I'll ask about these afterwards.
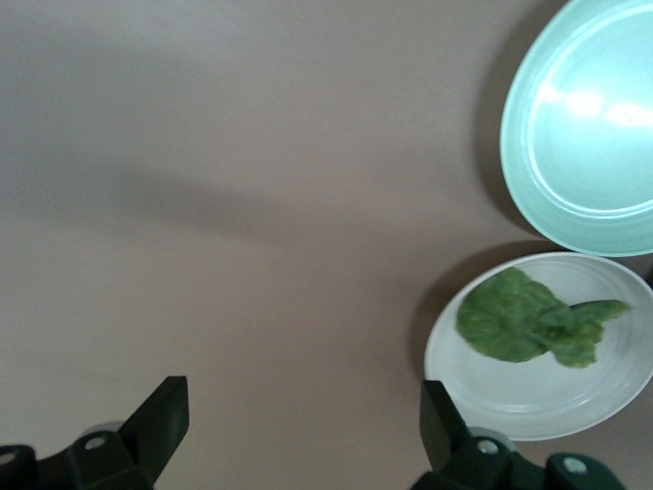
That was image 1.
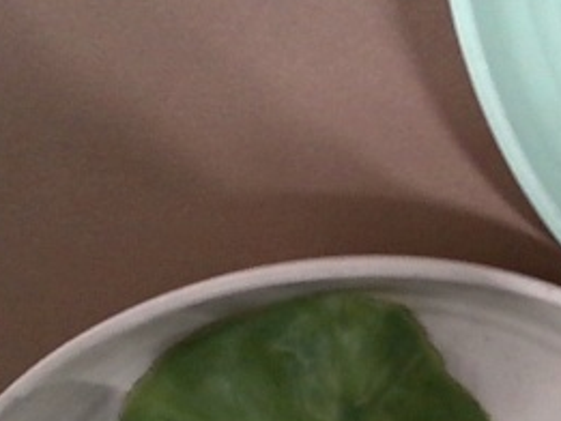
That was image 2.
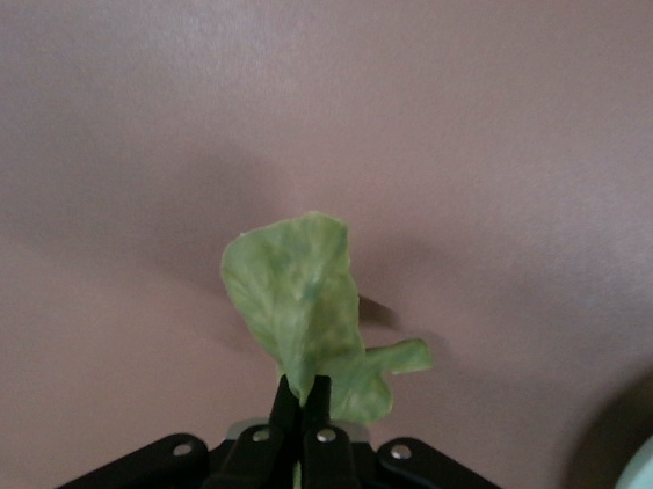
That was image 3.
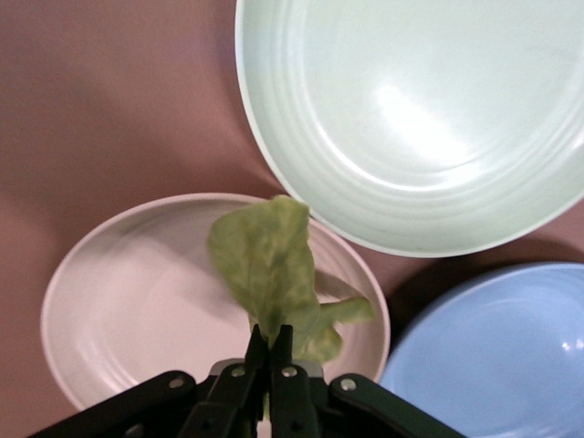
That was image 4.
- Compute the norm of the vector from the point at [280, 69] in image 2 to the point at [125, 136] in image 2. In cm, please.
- 3.3 cm
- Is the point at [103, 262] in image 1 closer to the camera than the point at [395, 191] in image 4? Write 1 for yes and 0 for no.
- 0
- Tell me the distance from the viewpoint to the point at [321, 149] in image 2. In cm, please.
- 16.6 cm
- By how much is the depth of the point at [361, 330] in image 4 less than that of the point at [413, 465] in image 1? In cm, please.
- 21.0 cm
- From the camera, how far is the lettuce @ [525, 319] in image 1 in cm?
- 33.1 cm
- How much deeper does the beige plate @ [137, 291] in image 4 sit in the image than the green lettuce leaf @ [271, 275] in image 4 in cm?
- 6.7 cm
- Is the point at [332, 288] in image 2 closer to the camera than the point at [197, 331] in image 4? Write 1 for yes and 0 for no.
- 1
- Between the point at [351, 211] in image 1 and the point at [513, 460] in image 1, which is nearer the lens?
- the point at [513, 460] in image 1
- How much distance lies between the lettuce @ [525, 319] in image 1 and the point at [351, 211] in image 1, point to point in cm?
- 17.1 cm
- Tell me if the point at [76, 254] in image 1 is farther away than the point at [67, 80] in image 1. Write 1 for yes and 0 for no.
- 1
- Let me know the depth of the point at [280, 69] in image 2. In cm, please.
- 16.2 cm
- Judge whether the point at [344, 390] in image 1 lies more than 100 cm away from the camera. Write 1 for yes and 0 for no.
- 0
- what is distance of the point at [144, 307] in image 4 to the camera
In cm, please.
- 21.7 cm
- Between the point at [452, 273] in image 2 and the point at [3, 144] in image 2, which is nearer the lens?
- the point at [452, 273] in image 2
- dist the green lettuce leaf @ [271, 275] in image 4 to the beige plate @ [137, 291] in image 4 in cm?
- 11.0 cm
